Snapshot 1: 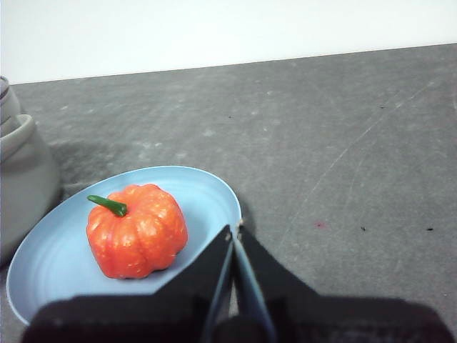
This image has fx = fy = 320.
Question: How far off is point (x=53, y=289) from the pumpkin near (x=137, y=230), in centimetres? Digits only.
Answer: 10

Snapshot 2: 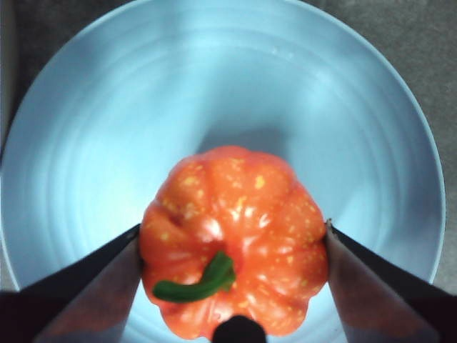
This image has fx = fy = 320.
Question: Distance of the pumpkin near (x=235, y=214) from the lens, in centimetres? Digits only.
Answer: 11

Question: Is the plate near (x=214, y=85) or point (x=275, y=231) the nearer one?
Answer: point (x=275, y=231)

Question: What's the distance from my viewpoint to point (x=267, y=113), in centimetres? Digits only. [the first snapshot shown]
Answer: 50

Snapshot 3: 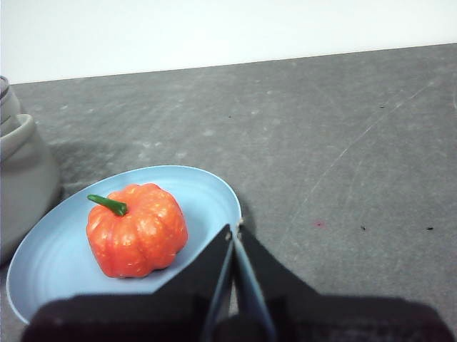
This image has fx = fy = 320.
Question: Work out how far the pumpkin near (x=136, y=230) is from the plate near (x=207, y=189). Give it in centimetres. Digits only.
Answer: 11

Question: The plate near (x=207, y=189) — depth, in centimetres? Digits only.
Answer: 34

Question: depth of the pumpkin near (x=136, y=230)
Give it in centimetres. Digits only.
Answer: 24

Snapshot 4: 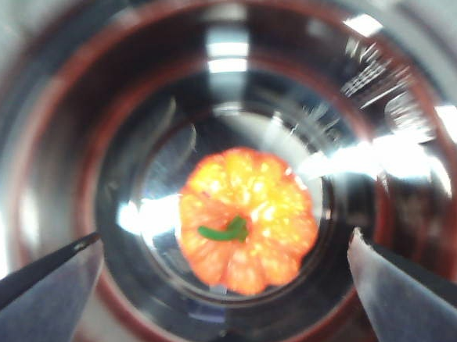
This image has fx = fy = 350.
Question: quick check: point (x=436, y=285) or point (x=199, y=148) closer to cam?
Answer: point (x=436, y=285)

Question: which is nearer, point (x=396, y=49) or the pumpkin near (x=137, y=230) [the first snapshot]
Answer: pumpkin near (x=137, y=230)

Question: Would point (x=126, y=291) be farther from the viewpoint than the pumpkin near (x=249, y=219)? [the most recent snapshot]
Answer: Yes.

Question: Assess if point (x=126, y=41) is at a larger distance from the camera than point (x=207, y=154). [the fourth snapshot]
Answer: No.

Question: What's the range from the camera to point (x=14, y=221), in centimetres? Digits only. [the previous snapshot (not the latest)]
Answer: 29

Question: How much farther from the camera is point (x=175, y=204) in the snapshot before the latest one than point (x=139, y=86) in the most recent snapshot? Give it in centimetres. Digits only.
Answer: 5

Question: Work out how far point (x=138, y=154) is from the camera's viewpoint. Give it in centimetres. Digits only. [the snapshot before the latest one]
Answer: 45

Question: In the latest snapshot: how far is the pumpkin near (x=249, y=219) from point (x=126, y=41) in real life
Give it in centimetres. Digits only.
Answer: 12

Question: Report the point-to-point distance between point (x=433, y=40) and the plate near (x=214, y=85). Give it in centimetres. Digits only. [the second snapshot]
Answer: 11

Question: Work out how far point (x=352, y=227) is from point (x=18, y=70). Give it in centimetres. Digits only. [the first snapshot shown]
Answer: 96

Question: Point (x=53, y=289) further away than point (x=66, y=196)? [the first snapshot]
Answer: No.

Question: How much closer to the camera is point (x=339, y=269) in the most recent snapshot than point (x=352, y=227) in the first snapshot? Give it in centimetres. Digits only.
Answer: 6

